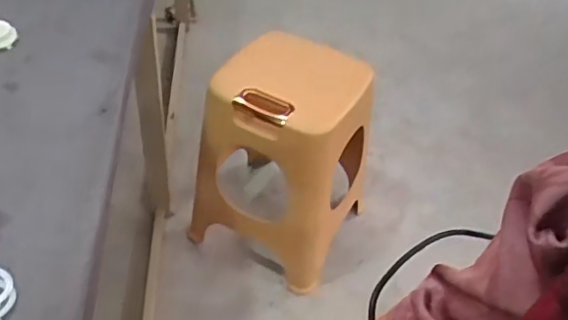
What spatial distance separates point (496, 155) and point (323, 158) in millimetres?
745

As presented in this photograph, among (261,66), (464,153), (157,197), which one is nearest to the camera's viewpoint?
(261,66)

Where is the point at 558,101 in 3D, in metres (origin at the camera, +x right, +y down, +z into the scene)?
(0.851, -0.181, 1.805)

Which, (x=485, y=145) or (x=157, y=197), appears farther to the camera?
(x=485, y=145)

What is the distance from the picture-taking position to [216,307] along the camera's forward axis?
4.359 ft

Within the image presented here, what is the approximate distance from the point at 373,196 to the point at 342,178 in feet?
0.34

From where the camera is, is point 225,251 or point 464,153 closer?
point 225,251

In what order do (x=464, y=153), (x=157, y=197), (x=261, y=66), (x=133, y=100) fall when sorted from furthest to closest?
(x=464, y=153) > (x=157, y=197) > (x=133, y=100) > (x=261, y=66)

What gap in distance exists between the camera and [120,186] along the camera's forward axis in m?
1.46

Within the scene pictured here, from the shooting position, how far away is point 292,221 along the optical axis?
127.6 cm

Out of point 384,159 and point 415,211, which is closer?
point 415,211

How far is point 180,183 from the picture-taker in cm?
160.2

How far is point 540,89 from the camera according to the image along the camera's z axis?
5.870 ft

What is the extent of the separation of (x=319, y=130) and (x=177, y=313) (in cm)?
53.7

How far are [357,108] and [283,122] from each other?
0.16 m

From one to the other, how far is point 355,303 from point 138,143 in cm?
64.3

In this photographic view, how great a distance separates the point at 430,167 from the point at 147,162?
0.80m

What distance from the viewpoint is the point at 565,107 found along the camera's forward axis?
1.81 metres

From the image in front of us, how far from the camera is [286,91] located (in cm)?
118.1

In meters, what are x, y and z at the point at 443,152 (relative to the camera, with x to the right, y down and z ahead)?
(0.476, -0.022, 1.737)

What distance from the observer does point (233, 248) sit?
4.778ft

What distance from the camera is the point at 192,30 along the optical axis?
245.1cm

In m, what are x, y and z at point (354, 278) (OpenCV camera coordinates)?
(0.168, 0.283, 1.394)
